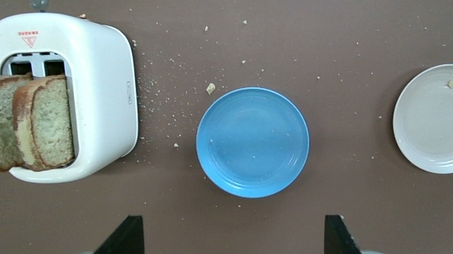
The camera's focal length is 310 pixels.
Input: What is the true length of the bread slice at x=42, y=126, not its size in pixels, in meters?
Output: I'd put the bread slice at x=42, y=126 at 0.103 meters.
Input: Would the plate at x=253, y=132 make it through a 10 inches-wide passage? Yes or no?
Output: Yes.
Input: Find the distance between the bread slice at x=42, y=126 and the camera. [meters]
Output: Roughly 0.343 meters from the viewpoint.
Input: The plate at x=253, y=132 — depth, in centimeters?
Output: Somewhere near 55.6 centimeters.
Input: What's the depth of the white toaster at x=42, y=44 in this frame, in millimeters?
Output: I'd estimate 381 millimeters.
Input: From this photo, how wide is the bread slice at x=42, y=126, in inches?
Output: I'd put it at 2.6 inches.
